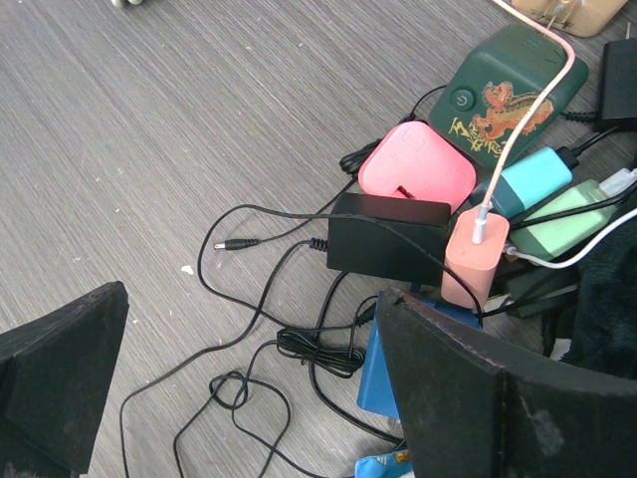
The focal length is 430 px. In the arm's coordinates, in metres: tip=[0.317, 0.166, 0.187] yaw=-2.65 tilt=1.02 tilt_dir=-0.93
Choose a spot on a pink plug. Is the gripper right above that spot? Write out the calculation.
Pink plug: pixel (417, 164)
Going straight down, the gripper lands at: (309, 297)
Offset right in the image ≈ 0.075 m
Offset up in the image ≈ 0.083 m
Image right, in the arm's axes = (cos(yaw), sin(yaw)) = (cos(-2.65), sin(-2.65)) = (-0.882, -0.472)
Image up, in the arm's axes = (-sin(yaw), cos(yaw)) = (0.472, -0.882)
Move = offset right × image right + offset up × image up = 0.075 × (-0.882, -0.472) + 0.083 × (0.472, -0.882) = (-0.027, -0.109) m
Target = tip + move = (0.317, 0.166) + (-0.027, -0.109) = (0.290, 0.057) m
Length of the move = √((-0.027)² + (-0.109)²) = 0.112 m
Lined up (within 0.02 m)? 0.112 ≥ 0.02, so no
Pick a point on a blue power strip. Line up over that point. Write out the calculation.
Blue power strip: pixel (374, 373)
Going straight down, the gripper lands at: (309, 297)
Offset right in the image ≈ 0.044 m
Offset up in the image ≈ -0.044 m
Image right, in the arm's axes = (cos(yaw), sin(yaw)) = (cos(-2.65), sin(-2.65)) = (-0.882, -0.472)
Image up, in the arm's axes = (-sin(yaw), cos(yaw)) = (0.472, -0.882)
Move = offset right × image right + offset up × image up = 0.044 × (-0.882, -0.472) + (-0.044) × (0.472, -0.882) = (-0.060, 0.018) m
Target = tip + move = (0.317, 0.166) + (-0.060, 0.018) = (0.257, 0.184) m
Length of the move = √((-0.060)² + 0.018²) = 0.063 m
Lined up before the move (within 0.02 m)? 0.063 ≥ 0.02, so no
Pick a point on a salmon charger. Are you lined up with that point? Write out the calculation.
Salmon charger: pixel (475, 257)
Going straight down, the gripper lands at: (309, 297)
Offset right in the image ≈ 0.099 m
Offset up in the image ≈ 0.021 m
Image right, in the arm's axes = (cos(yaw), sin(yaw)) = (cos(-2.65), sin(-2.65)) = (-0.882, -0.472)
Image up, in the arm's axes = (-sin(yaw), cos(yaw)) = (0.472, -0.882)
Move = offset right × image right + offset up × image up = 0.099 × (-0.882, -0.472) + 0.021 × (0.472, -0.882) = (-0.077, -0.065) m
Target = tip + move = (0.317, 0.166) + (-0.077, -0.065) = (0.240, 0.101) m
Length of the move = √((-0.077)² + (-0.065)²) = 0.101 m
Lined up (within 0.02 m)? 0.101 ≥ 0.02, so no
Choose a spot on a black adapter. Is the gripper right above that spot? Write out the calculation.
Black adapter: pixel (387, 237)
Going straight down, the gripper lands at: (309, 297)
Offset right in the image ≈ 0.054 m
Offset up in the image ≈ 0.035 m
Image right, in the arm's axes = (cos(yaw), sin(yaw)) = (cos(-2.65), sin(-2.65)) = (-0.882, -0.472)
Image up, in the arm's axes = (-sin(yaw), cos(yaw)) = (0.472, -0.882)
Move = offset right × image right + offset up × image up = 0.054 × (-0.882, -0.472) + 0.035 × (0.472, -0.882) = (-0.031, -0.056) m
Target = tip + move = (0.317, 0.166) + (-0.031, -0.056) = (0.286, 0.110) m
Length of the move = √((-0.031)² + (-0.056)²) = 0.064 m
Lined up (within 0.02 m)? 0.064 ≥ 0.02, so no
